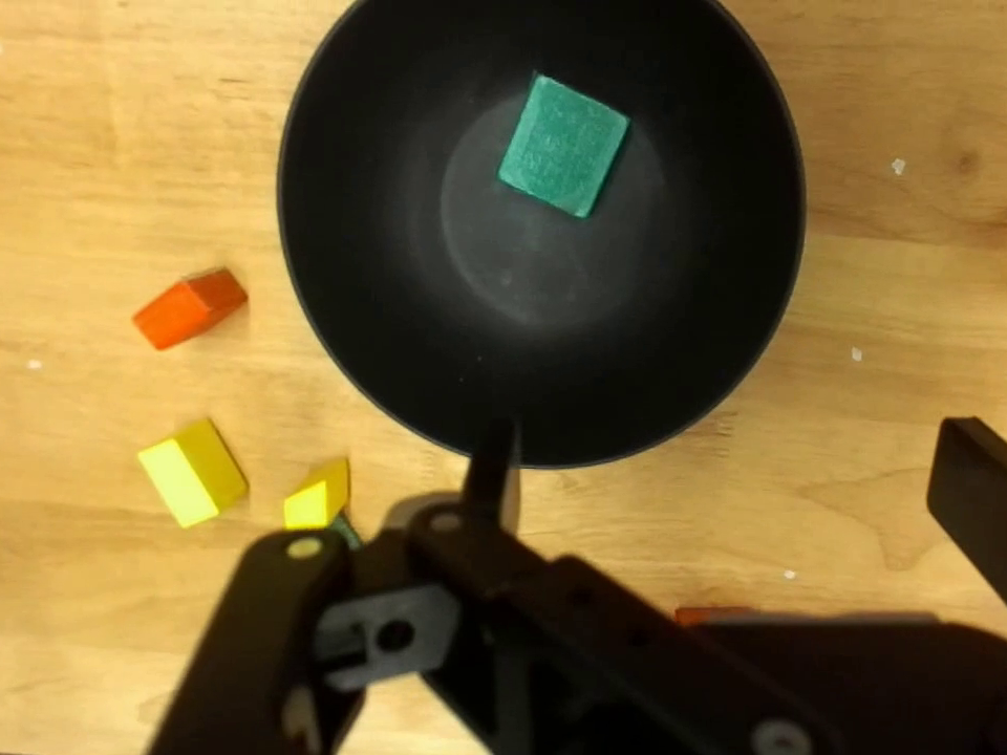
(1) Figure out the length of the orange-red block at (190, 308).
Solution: 41 mm
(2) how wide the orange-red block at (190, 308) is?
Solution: 21 mm
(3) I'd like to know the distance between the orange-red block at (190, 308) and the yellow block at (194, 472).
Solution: 71 mm
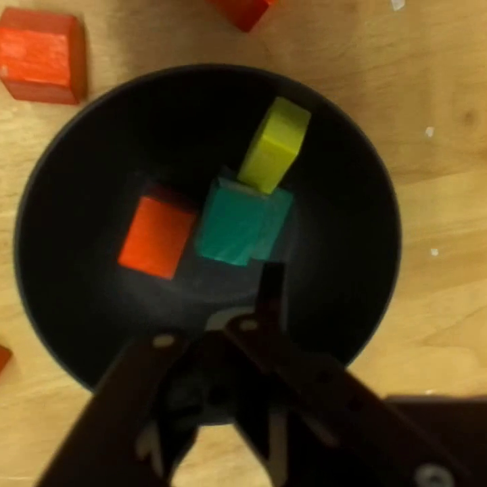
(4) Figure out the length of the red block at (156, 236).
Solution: 40 mm
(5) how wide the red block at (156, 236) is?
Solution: 26 mm
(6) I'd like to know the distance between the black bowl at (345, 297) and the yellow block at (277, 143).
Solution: 98 mm
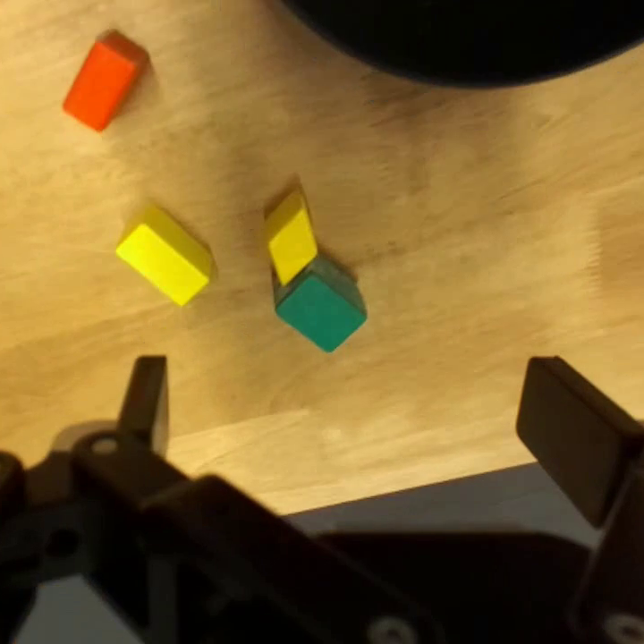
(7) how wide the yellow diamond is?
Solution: 19 mm
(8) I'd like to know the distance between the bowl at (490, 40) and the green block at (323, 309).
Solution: 113 mm
